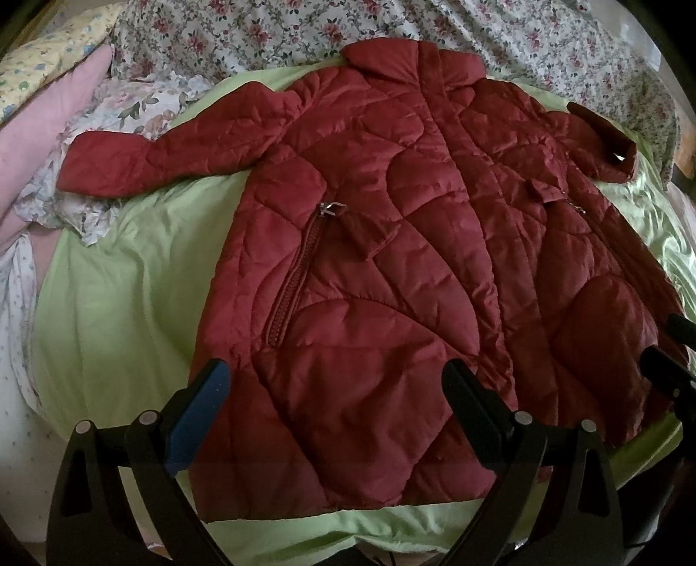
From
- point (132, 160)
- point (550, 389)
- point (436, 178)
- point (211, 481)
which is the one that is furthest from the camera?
point (132, 160)

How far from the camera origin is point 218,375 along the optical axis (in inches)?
3.74

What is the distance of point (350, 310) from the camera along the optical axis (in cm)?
20.1

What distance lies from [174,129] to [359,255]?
1.347 feet

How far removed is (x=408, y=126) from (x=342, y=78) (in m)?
0.155

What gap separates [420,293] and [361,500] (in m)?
0.157

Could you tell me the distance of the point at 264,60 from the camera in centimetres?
39.5

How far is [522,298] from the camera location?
196 mm

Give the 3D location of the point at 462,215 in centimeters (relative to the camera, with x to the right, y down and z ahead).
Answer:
(12.2, -6.7, 23.3)

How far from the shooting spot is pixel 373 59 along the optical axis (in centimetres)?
32.2

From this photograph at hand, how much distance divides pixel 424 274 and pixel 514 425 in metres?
0.160

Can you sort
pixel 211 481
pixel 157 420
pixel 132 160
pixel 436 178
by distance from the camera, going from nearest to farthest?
pixel 157 420 → pixel 211 481 → pixel 436 178 → pixel 132 160

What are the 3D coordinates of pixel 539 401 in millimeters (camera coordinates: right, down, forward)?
(161, 92, 152)

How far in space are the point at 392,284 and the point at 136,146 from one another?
47.4cm

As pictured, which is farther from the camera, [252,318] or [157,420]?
[252,318]

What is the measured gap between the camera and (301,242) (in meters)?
0.237

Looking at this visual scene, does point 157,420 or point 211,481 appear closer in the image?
point 157,420

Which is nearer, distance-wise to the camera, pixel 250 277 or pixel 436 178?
pixel 250 277

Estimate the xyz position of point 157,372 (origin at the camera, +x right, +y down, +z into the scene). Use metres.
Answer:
(-0.184, 0.091, 0.222)

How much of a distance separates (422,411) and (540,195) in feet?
0.843

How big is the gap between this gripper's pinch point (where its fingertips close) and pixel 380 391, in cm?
5.9

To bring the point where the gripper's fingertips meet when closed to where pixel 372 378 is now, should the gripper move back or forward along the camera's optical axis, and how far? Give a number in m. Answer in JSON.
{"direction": "forward", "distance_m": 0.041}

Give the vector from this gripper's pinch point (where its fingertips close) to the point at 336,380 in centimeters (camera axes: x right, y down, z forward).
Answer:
(0.0, 2.8, 3.9)

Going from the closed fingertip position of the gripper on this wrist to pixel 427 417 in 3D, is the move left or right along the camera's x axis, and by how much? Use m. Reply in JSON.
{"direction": "right", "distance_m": 0.062}

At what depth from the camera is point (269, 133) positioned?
0.301 meters

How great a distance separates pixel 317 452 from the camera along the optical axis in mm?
145

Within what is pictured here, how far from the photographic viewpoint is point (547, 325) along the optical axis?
0.584 feet
